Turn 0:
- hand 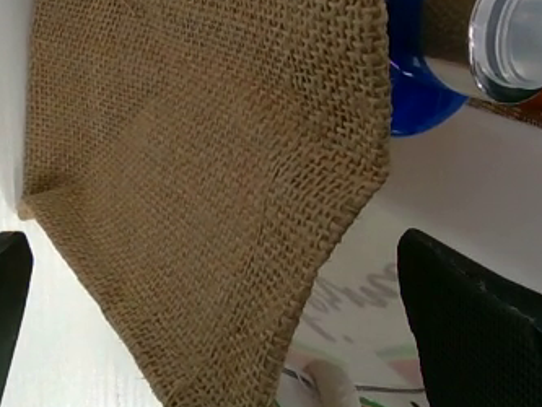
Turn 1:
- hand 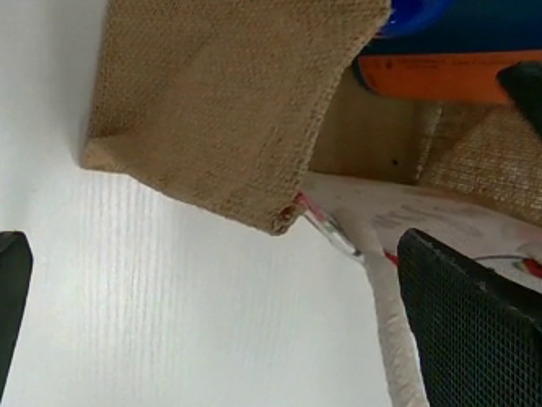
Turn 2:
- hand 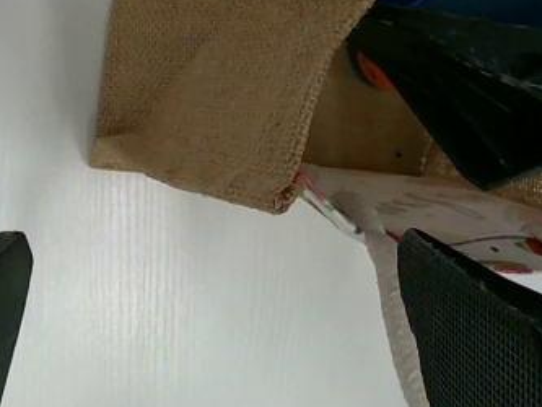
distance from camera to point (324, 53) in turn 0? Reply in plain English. About 11.4 centimeters from the camera.
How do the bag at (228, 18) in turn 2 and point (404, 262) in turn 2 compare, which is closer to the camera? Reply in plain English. Point (404, 262) in turn 2, I think.
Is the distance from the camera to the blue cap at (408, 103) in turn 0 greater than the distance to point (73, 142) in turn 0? no
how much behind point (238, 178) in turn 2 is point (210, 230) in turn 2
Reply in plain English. Roughly 14.6 centimeters farther from the camera.
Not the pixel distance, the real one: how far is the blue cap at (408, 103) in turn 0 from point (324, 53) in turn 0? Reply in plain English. That's roughly 3.0 centimeters.
